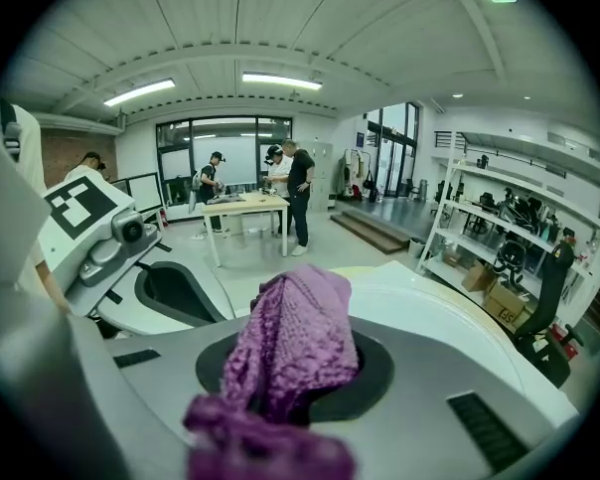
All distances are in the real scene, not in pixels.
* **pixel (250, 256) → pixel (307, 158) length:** 1.57 meters
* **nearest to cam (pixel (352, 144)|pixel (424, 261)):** pixel (424, 261)
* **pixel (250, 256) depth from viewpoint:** 2.12 meters
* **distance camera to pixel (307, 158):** 1.77 meters
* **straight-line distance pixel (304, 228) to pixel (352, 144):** 3.55 meters
